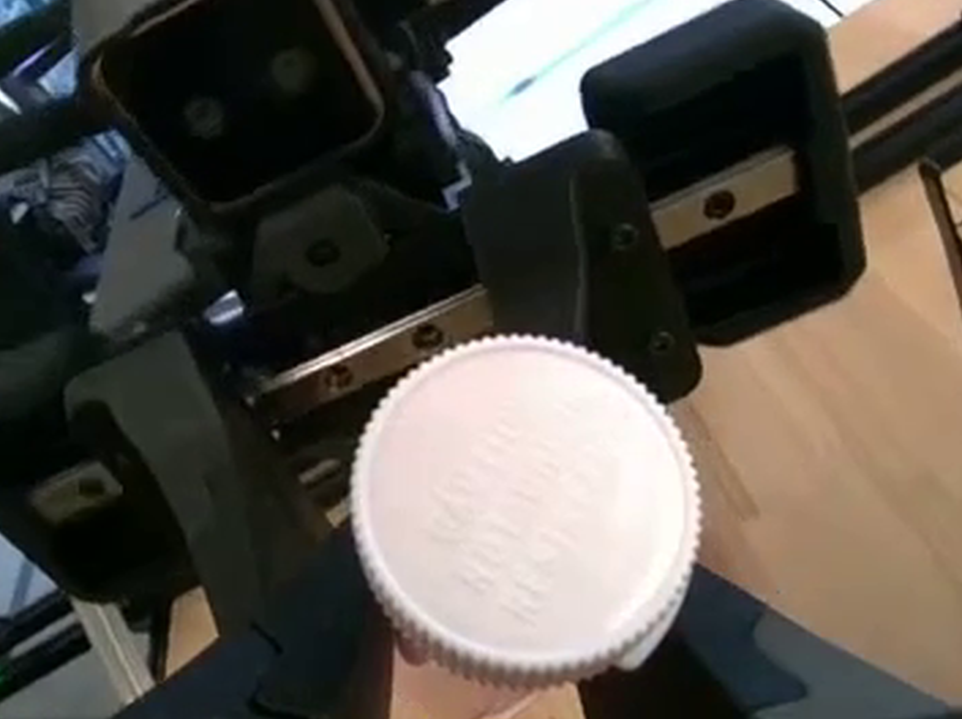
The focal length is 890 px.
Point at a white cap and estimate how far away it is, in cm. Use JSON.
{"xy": [527, 486], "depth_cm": 6.9}
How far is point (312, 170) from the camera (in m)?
0.156
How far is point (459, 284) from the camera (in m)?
0.166
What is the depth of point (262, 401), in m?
0.169
